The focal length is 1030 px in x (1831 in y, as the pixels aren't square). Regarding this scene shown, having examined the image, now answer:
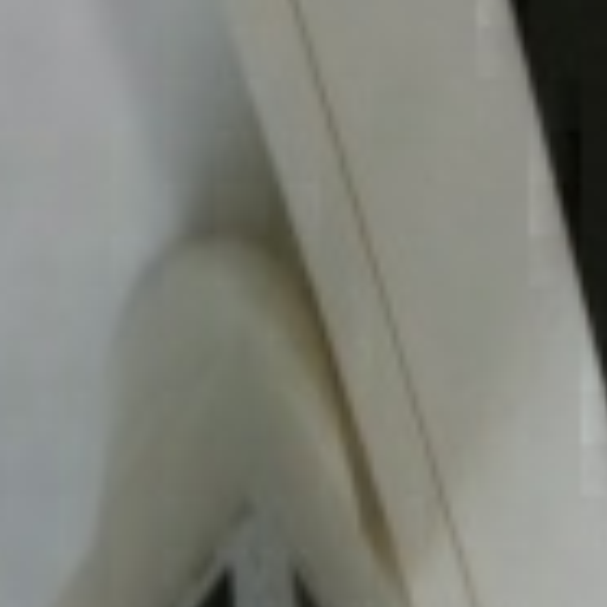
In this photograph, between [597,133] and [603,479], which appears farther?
[597,133]

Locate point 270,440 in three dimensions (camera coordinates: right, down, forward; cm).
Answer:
(-0.3, 0.8, 10.8)

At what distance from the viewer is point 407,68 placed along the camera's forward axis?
113 millimetres

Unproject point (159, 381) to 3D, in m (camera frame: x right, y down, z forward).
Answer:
(-0.017, 0.005, 0.123)

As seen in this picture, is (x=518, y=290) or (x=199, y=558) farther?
(x=518, y=290)

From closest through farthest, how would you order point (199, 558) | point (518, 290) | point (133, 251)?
point (199, 558)
point (518, 290)
point (133, 251)

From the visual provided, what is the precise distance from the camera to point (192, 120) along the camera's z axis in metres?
0.14

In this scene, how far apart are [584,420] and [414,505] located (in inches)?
0.84

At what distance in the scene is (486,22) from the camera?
0.371ft

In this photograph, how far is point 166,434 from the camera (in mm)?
116

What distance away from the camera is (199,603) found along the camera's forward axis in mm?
96

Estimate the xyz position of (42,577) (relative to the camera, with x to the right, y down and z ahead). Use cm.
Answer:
(-3.8, 2.3, 15.0)

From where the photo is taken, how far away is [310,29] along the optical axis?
11.1 cm

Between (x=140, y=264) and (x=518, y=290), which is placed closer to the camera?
(x=518, y=290)

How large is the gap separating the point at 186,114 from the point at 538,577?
5.7cm

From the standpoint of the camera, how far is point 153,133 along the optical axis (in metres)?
0.14

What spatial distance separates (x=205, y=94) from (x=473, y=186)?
40 mm

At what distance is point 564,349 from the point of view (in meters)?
0.12

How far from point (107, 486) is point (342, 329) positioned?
0.03m

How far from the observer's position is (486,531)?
127mm

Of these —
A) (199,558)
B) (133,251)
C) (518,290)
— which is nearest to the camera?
(199,558)
